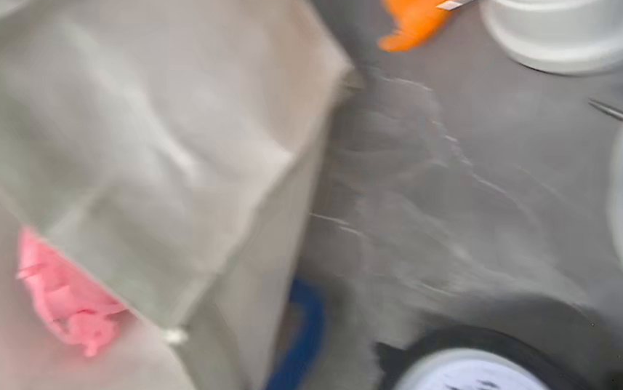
The scene depth at point 207,110 is 233 mm.
Measured point to point, point 87,177 and point 335,375 are 188 mm apart.
Measured point to point, point 211,78 and point 371,44 are 172 mm apart.
Point 555,269 sits 256 mm from the camera.
Of point 87,177 and point 211,78, the one nearer the lens is point 87,177.
In the comparison between point 371,44 and point 335,375, the closer to the camera is point 335,375.
The z-distance from the camera to point 447,311 is 278 mm.
